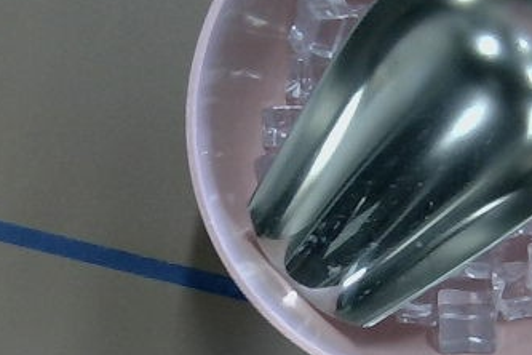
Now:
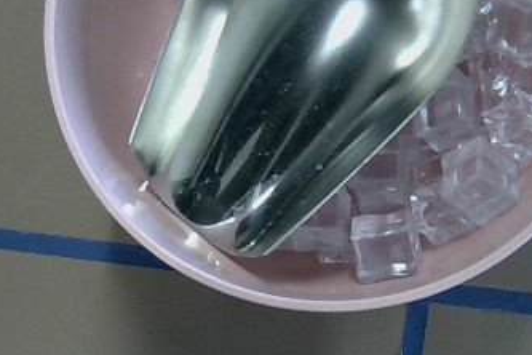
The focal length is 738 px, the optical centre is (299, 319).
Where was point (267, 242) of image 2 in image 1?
[366, 312]
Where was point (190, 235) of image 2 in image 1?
[290, 293]
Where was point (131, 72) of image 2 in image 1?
[245, 123]
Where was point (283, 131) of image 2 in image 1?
[395, 212]
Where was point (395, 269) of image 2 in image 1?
[472, 343]
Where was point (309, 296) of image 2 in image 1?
out of view
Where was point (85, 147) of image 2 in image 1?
[215, 211]
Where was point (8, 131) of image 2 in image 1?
[96, 145]
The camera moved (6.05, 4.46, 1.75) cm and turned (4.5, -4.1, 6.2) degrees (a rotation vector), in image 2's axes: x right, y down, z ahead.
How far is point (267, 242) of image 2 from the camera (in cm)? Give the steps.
In image 1: (366, 312)
Lens distortion: small
With the camera's turn undone = (366, 312) rotated by (-4.5, 4.1, -6.2) degrees = (422, 360)
Disparity in x = 422 - 267 = 155 px
Pixels from centre = 422 - 299 = 123 px
Depth = (focal length * move right - pixels from centre * move ahead) / disparity = (738 * 6.05 - 123 * 1.75) / 155 = (4464.9 - 215.25) / 155 = 4249.65 / 155 = 27.4 cm
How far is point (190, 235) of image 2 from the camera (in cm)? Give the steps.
In image 1: (290, 293)
Lens distortion: small
With the camera's turn undone = (290, 293) rotated by (-4.5, 4.1, -6.2) degrees = (343, 349)
Disparity in x = 343 - 190 = 153 px
Pixels from centre = 343 - 299 = 44 px
Depth = (focal length * move right - pixels from centre * move ahead) / disparity = (738 * 6.05 - 44 * 1.75) / 153 = (4464.9 - 77) / 153 = 4387.9 / 153 = 28.7 cm
